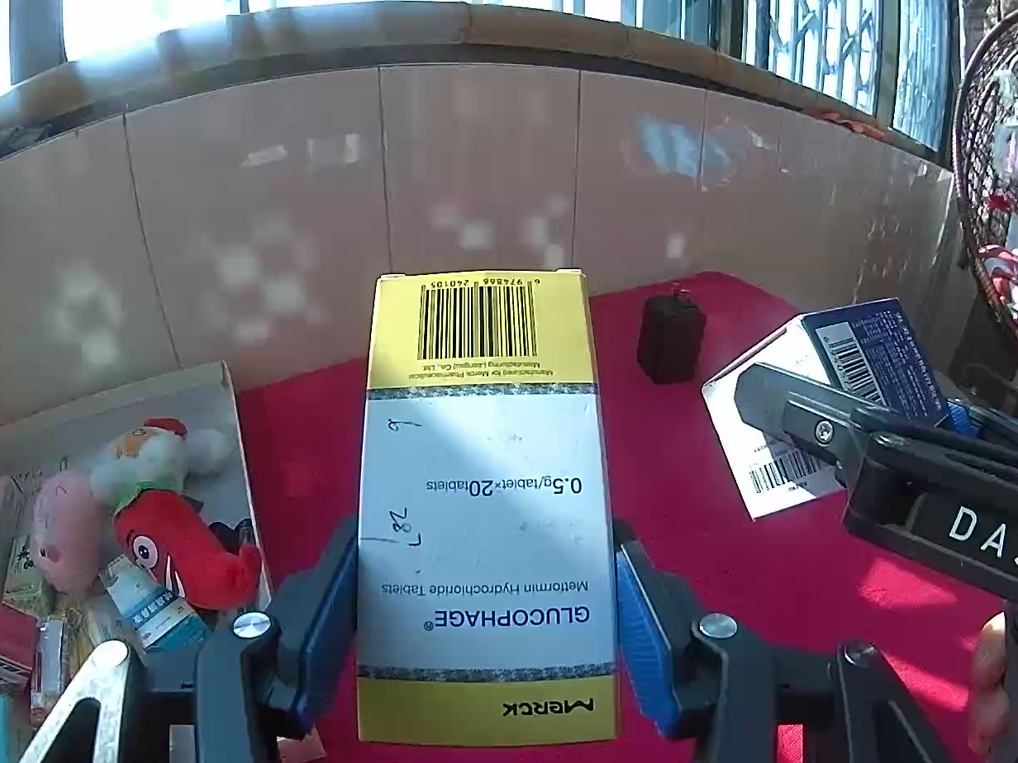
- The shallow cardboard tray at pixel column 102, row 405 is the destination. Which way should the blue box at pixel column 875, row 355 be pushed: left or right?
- left
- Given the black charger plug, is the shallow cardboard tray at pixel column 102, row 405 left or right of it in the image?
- left
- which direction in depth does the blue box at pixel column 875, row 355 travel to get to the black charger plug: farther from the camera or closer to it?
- farther
